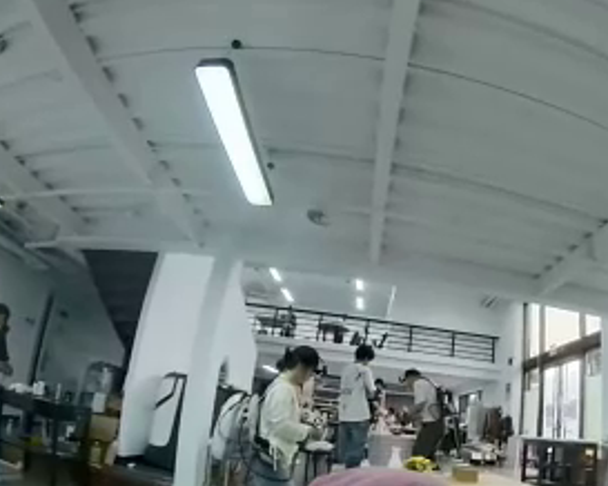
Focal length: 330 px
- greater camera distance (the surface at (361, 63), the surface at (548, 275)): the surface at (548, 275)
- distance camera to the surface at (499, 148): 2.03 meters
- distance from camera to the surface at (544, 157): 1.93 meters
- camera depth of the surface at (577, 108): 1.55 meters
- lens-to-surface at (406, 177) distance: 2.59 meters
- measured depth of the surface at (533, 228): 2.56 meters
